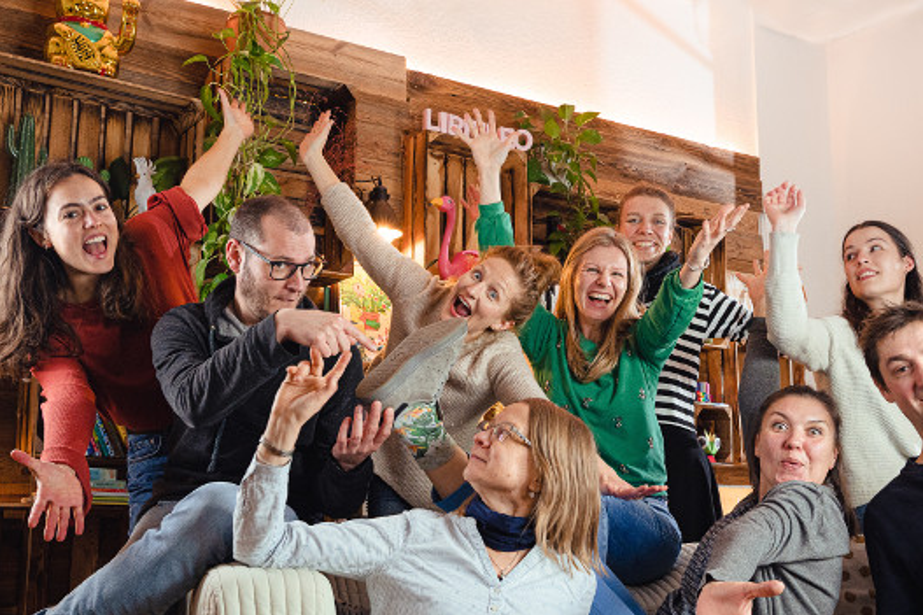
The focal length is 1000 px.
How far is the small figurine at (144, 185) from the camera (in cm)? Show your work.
Edges: (143, 156), (145, 211)
True span ≈ 19.8 cm
Span in pixels = √((145 - 143)² + (211 - 156)²) = 55 px
Depth = focal length · true span / span in pixels = 1000 · 19.8 / 55 = 360.0 cm
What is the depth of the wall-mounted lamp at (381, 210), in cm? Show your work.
Edges: (373, 178), (398, 240)
True span ≈ 27.4 cm
Span in pixels = √((398 - 373)² + (240 - 178)²) = 67 px
Depth = focal length · true span / span in pixels = 1000 · 27.4 / 67 = 409.0 cm
